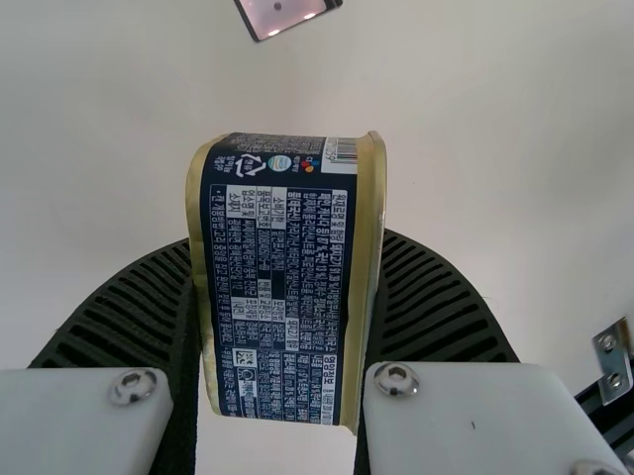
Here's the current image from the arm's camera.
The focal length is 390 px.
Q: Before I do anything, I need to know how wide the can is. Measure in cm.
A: 4.8 cm
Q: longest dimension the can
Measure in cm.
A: 8.4 cm
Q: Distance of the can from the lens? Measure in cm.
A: 9.3 cm
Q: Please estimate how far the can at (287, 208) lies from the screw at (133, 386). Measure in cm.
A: 4.9 cm
